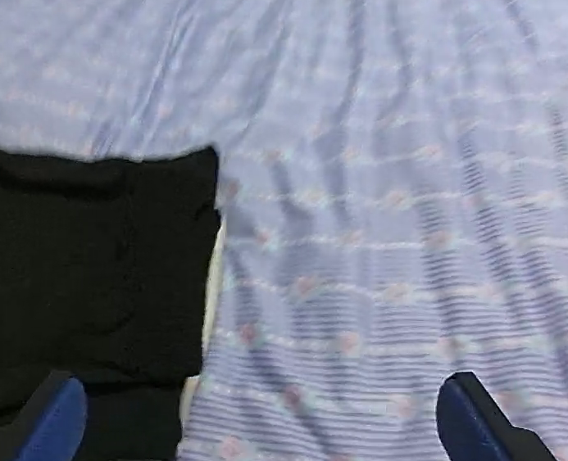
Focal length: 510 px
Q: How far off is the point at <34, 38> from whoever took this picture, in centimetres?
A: 64.3 cm
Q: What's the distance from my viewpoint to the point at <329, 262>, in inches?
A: 17.7 in
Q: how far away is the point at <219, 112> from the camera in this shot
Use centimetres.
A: 59.1 cm
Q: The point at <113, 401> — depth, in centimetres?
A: 30.5 cm
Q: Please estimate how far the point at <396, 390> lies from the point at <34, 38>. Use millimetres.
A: 670 mm
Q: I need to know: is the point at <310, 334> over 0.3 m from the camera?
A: yes
